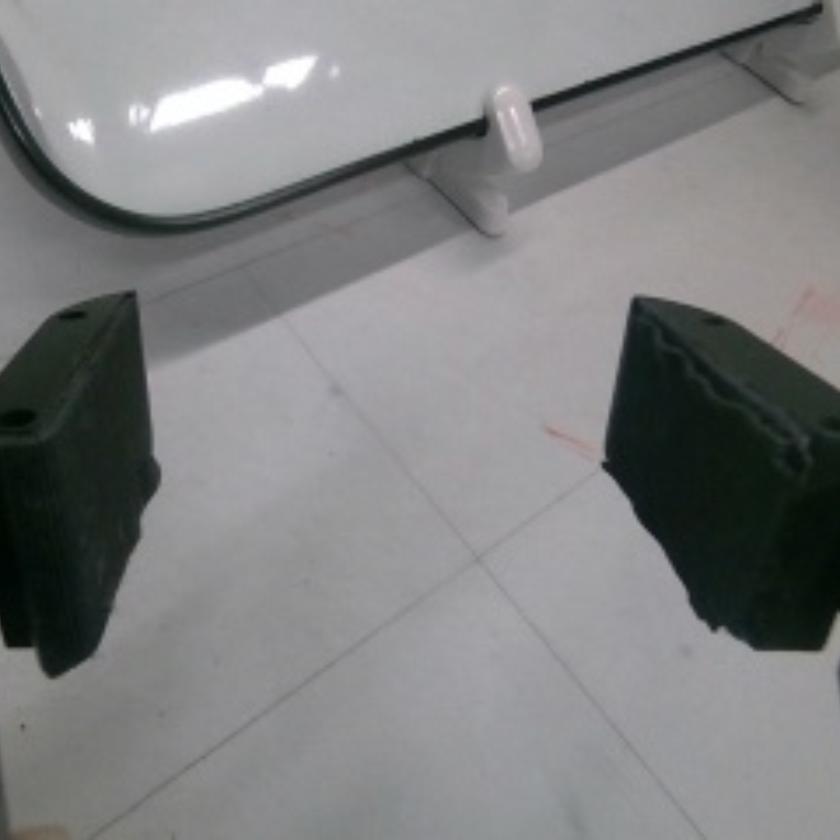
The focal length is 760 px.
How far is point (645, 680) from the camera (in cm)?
15.3
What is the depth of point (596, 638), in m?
0.156
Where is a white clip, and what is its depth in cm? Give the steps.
Position in the image: (467, 166)
Opposite edges: (452, 202), (533, 120)
Apparent size = √((533 − 452)² + (202 − 120)²) = 115 px
Actual size ≈ 3.2 cm
Depth = focal length × actual size / apparent size = 760 × 3.2 / 115 = 21.1 cm
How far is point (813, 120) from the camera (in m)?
0.288
